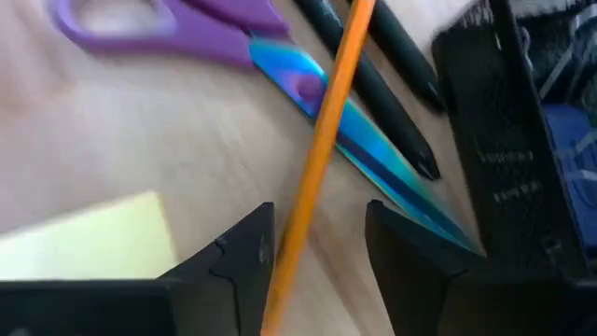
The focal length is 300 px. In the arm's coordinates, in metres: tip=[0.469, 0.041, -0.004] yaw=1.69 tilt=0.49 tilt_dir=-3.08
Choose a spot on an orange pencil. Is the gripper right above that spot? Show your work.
Orange pencil: at (322, 149)
Where the gripper would land: (324, 218)
Offset right in the picture ~ -0.001 m
Offset up in the picture ~ 0.026 m
Picture right, in the arm's axes = (cos(yaw), sin(yaw)) = (cos(1.69), sin(1.69)) = (-0.119, 0.993)
Picture up, in the arm's axes = (-sin(yaw), cos(yaw)) = (-0.993, -0.119)
Move = offset right * picture right + offset up * picture up = -0.001 * (-0.119, 0.993) + 0.026 * (-0.993, -0.119) = (-0.026, -0.004) m
New position = tip + move = (0.469, 0.041) + (-0.026, -0.004) = (0.443, 0.037) m
Distance to move = sqrt((-0.026)**2 + (-0.004)**2) = 0.026 m
Lined up (within 0.02 m)? 0.026 >= 0.02, so no
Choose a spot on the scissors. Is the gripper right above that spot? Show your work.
Scissors: at (233, 41)
Where the gripper would land: (324, 218)
Offset right in the picture ~ -0.036 m
Offset up in the picture ~ 0.070 m
Picture right, in the arm's axes = (cos(yaw), sin(yaw)) = (cos(1.69), sin(1.69)) = (-0.119, 0.993)
Picture up, in the arm's axes = (-sin(yaw), cos(yaw)) = (-0.993, -0.119)
Move = offset right * picture right + offset up * picture up = -0.036 * (-0.119, 0.993) + 0.070 * (-0.993, -0.119) = (-0.065, -0.044) m
New position = tip + move = (0.469, 0.041) + (-0.065, -0.044) = (0.404, -0.003) m
Distance to move = sqrt((-0.065)**2 + (-0.044)**2) = 0.078 m
Lined up (within 0.02 m)? 0.078 >= 0.02, so no
